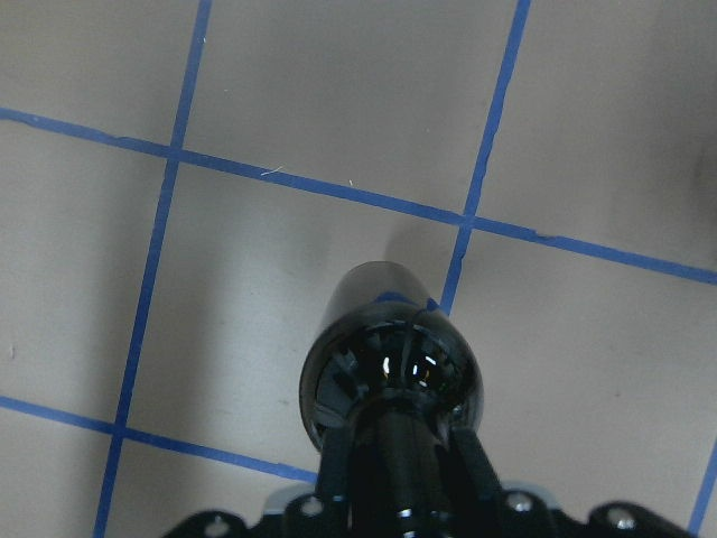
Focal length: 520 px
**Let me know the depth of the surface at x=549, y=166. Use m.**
0.406 metres.

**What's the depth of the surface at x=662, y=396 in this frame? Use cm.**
41.7 centimetres.

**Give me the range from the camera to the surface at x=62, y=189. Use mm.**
424 millimetres.

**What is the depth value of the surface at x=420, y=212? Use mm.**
413 millimetres.

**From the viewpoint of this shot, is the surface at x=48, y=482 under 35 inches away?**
Yep.

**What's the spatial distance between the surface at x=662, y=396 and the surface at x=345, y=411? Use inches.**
13.7 inches.

